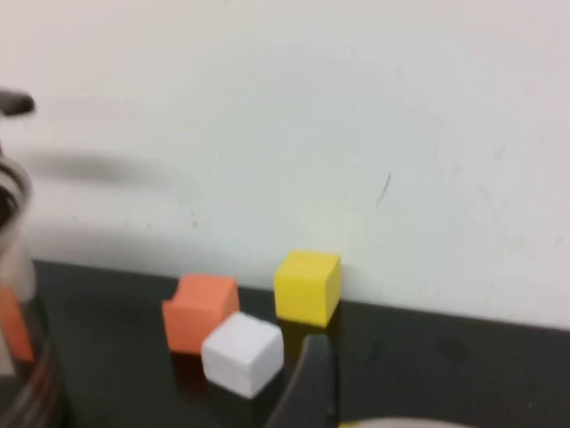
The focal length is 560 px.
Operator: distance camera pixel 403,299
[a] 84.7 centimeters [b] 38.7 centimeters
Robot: [b]
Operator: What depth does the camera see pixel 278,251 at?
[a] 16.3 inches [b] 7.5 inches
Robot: [a]
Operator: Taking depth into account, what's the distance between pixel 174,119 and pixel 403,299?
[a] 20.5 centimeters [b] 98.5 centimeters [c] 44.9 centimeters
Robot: [a]
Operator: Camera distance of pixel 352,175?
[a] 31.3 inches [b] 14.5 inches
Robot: [b]
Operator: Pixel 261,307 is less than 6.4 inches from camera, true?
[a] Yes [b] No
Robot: [b]
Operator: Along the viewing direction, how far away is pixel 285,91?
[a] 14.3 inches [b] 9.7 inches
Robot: [a]
